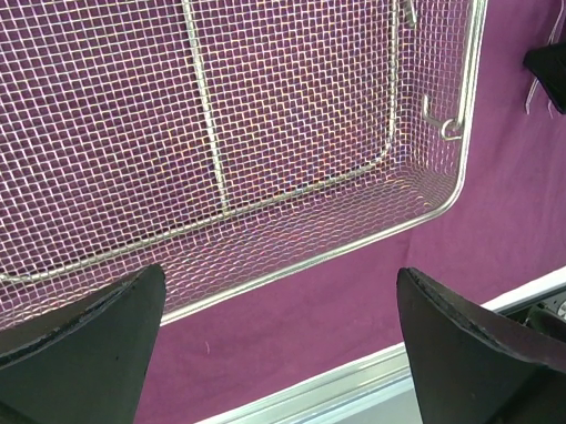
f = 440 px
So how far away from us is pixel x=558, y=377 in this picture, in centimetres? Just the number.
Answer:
6
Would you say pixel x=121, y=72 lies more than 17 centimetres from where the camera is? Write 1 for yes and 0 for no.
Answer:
1
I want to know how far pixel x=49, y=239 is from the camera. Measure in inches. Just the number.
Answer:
11
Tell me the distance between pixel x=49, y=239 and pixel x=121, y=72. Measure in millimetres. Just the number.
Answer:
112
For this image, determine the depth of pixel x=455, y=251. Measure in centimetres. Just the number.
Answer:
47
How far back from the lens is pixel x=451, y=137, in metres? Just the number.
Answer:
0.31
